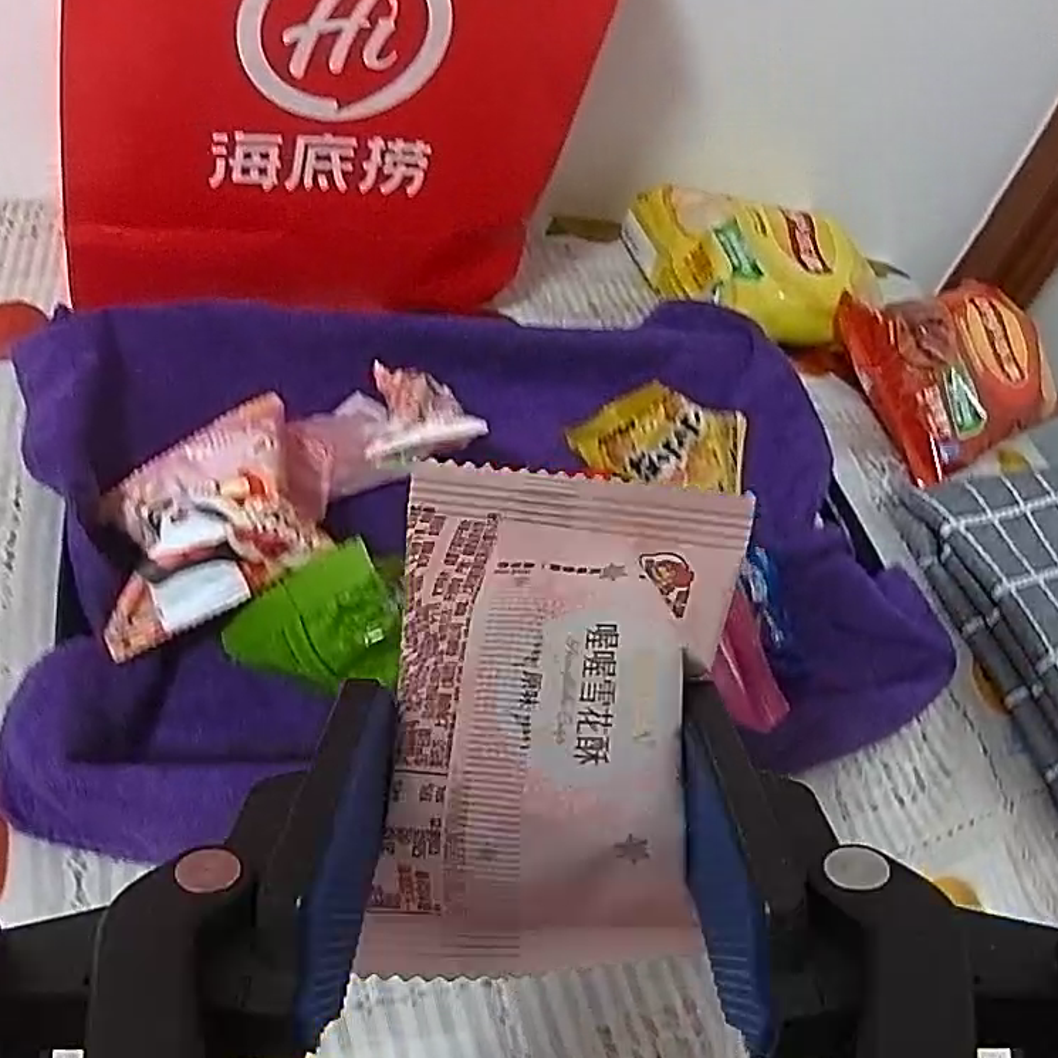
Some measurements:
For which would a laser rangefinder at the camera measure a longer light flight time: the pink panda packet at (561, 601) or the green packet at (325, 626)?
(1) the pink panda packet
(2) the green packet
Answer: 2
Which statement about distance from the camera is false: the pink panda packet at (561, 601) is nearer or the green packet at (325, 626) is nearer?
(1) the pink panda packet is nearer
(2) the green packet is nearer
Answer: 2
Would cropping away the left half of this picture keep the part of the purple cloth at (104, 377) in view?
(1) yes
(2) no
Answer: 2
If the picture were rotated 90 degrees to the right, would the green packet at (325, 626) sit below or above the pink panda packet at (561, 601)?
(1) above
(2) below
Answer: 1
A list of the two items meant to run from right to left was accidentally written left to right. Which item heads that mistaken list, the pink panda packet at (561, 601) or the green packet at (325, 626)?
(1) the pink panda packet
(2) the green packet
Answer: 2
